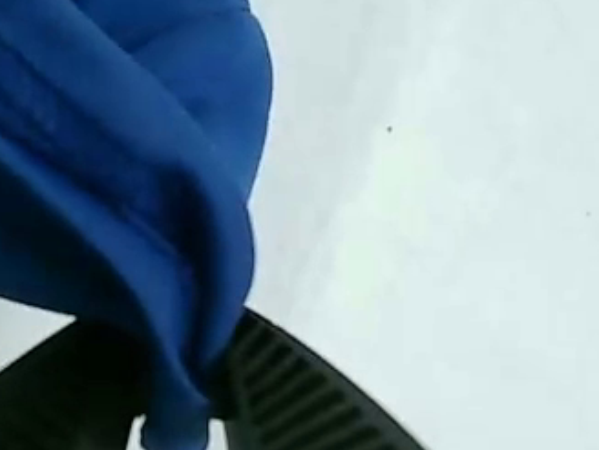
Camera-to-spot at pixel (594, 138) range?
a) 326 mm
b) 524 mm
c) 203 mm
c

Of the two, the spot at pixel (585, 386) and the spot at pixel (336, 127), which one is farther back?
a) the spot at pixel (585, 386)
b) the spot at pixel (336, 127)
a

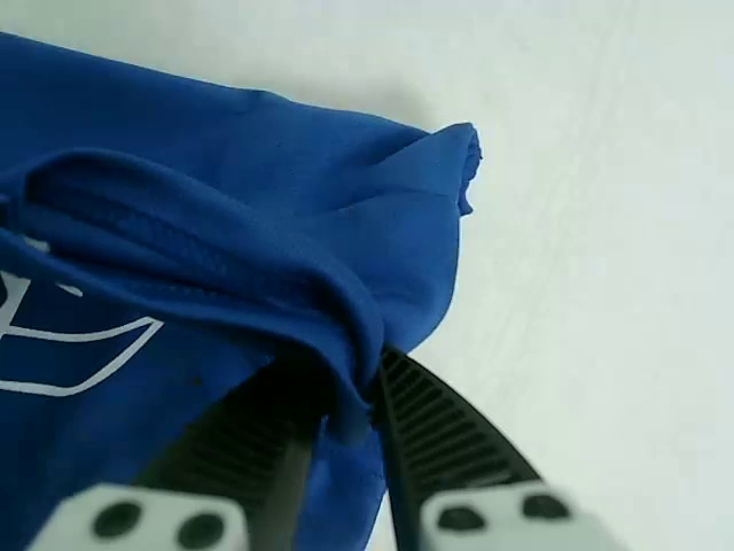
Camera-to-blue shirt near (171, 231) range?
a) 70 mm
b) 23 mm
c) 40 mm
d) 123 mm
d

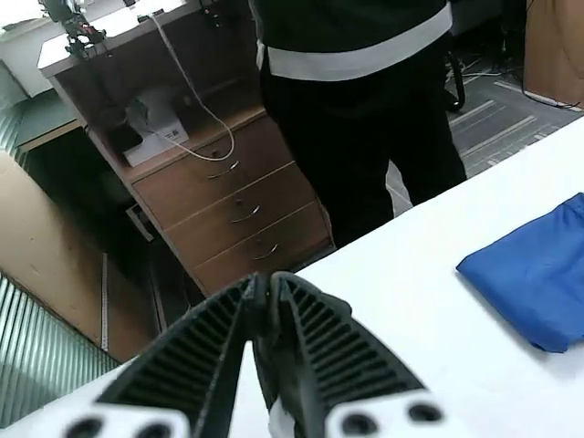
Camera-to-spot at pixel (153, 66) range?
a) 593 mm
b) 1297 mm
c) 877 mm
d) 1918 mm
b

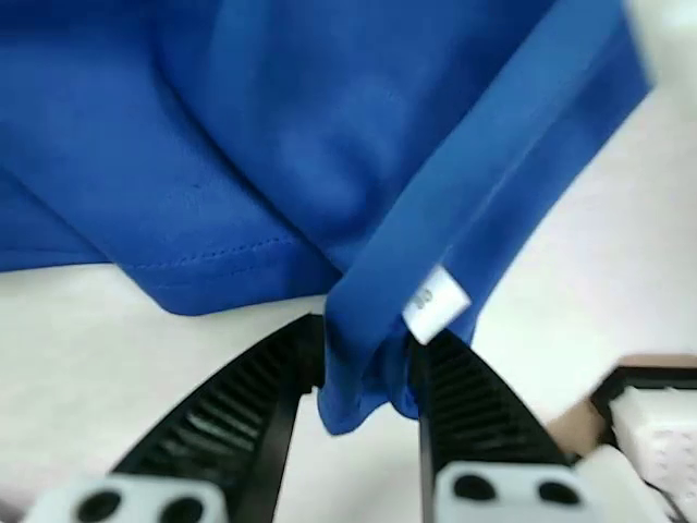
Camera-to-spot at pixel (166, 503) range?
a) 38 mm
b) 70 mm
b

